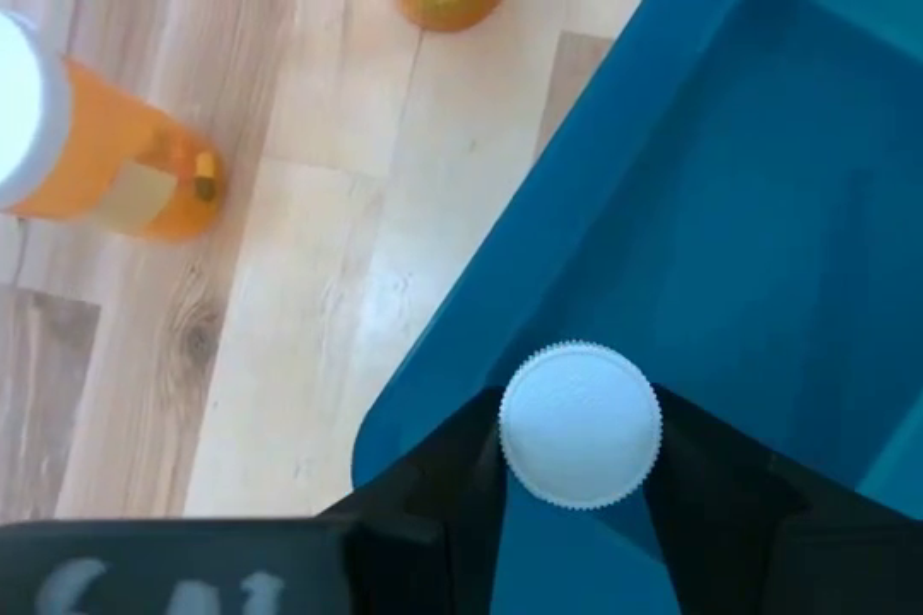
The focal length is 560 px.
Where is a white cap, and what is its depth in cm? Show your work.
Location: (578, 417)
Edge pixels: (580, 342), (580, 508)
Span in pixels = 508 − 342 = 166 px
True span ≈ 2.8 cm
Depth = focal length × true span / span in pixels = 560 × 2.8 / 166 = 9.4 cm
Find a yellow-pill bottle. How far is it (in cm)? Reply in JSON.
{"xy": [81, 154], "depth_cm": 12.5}
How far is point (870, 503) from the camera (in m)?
0.062
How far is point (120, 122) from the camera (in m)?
0.137
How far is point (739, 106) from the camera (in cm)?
16.6
